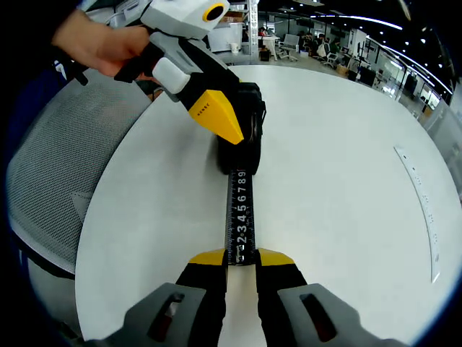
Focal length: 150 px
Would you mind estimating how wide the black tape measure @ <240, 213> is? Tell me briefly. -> Probably around 0.9in.
